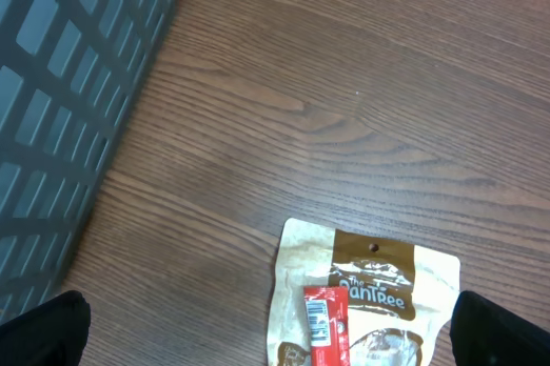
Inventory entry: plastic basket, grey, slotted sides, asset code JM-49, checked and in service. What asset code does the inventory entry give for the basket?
The asset code given for the basket is JM-49.
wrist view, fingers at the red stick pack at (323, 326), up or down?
down
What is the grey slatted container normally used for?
Holding or storing items
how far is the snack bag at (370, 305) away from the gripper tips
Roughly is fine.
20 cm
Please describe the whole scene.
A brown wood-grain surface holds a cream and brown bag with a red and white packet on top of it. A grey plastic basket with slots stands at the left. Dark gripper tips show in the two lower corners.
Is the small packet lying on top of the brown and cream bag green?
No, the small packet on the bag is red and white.
